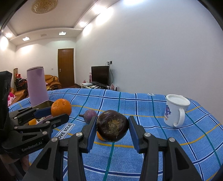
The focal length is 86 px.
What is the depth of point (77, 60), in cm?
354.1
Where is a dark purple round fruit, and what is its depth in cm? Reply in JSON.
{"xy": [112, 127], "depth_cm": 9.7}
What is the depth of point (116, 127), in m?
0.098
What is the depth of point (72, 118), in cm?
29.4
